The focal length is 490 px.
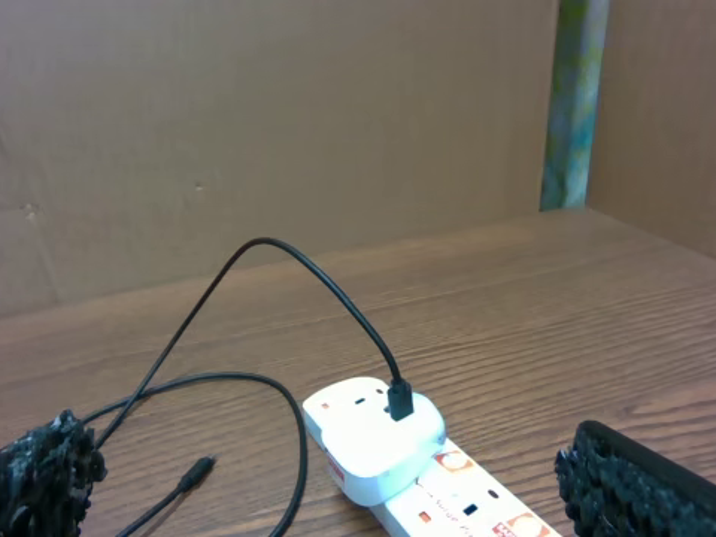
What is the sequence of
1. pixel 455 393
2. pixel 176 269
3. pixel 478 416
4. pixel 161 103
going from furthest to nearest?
pixel 176 269 → pixel 161 103 → pixel 455 393 → pixel 478 416

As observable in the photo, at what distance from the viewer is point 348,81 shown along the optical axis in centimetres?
57.9

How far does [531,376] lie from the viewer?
391mm

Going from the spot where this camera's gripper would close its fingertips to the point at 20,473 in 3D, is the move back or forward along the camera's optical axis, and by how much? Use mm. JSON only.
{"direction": "back", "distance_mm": 25}

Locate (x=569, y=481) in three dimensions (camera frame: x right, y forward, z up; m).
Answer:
(0.042, 0.099, -0.043)

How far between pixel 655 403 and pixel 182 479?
33.3 centimetres

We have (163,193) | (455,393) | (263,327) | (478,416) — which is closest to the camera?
(478,416)

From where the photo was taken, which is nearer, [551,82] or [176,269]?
[176,269]

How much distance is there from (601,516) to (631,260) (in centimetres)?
55.0

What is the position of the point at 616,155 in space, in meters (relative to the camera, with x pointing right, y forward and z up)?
(0.347, 0.662, 0.152)

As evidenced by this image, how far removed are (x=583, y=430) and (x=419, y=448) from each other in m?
0.190

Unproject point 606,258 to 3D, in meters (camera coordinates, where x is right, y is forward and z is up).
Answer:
(0.287, 0.572, 0.011)

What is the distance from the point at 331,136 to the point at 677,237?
43.4 centimetres

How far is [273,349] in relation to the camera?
45.2 cm

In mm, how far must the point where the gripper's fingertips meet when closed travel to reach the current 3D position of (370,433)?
191

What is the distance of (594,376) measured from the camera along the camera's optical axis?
0.385 meters

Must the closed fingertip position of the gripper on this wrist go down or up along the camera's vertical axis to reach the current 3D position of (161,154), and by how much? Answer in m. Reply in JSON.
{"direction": "up", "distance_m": 0.167}

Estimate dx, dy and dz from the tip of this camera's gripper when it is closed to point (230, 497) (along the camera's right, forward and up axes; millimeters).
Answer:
(-78, 211, -112)

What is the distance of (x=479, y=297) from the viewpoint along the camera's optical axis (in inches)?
20.13

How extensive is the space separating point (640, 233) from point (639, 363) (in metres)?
0.290

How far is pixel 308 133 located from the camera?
0.588m

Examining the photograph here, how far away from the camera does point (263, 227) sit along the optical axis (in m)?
0.615

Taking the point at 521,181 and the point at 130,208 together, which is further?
the point at 521,181

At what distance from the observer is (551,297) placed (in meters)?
0.500

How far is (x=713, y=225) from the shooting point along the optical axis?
54.7 centimetres

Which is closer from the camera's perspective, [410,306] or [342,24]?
[410,306]

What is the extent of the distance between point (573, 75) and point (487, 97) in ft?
0.447
